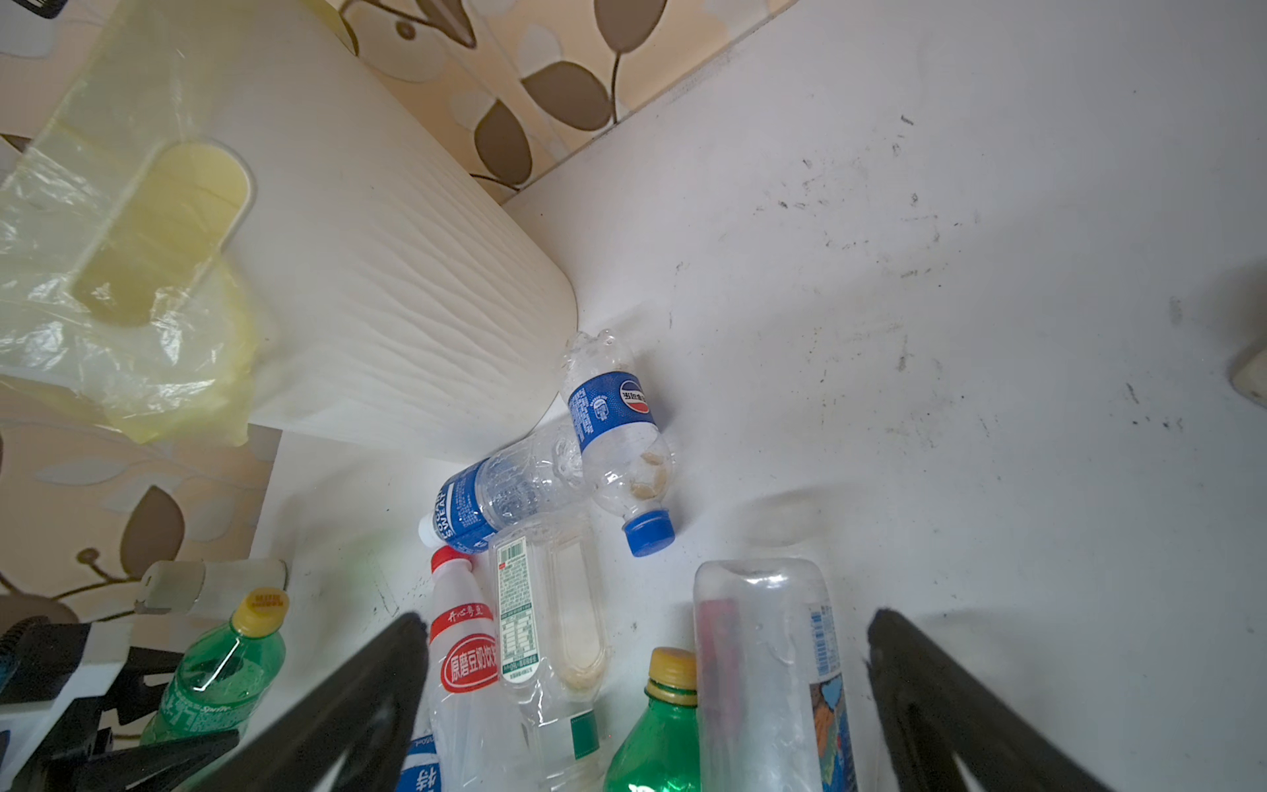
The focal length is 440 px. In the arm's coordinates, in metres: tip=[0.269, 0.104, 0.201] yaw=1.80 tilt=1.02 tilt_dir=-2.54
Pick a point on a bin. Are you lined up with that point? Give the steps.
Bin: at (383, 309)
Going straight down, the gripper lands at: (802, 631)
Offset right in the image ≈ -0.196 m
Offset up in the image ≈ 0.161 m
Image right, in the arm's axes = (cos(yaw), sin(yaw)) = (cos(1.80), sin(1.80)) = (-0.227, 0.974)
Image up, in the arm's axes = (-sin(yaw), cos(yaw)) = (-0.974, -0.227)
Move = offset right · image right + offset up · image up = -0.196 · (-0.227, 0.974) + 0.161 · (-0.974, -0.227) = (-0.112, -0.227) m
Target = tip + move = (0.269, 0.104) + (-0.112, -0.227) = (0.157, -0.123) m
Length of the move = √((-0.112)² + (-0.227)²) = 0.253 m
Lined up (within 0.02 m)? 0.253 ≥ 0.02, so no
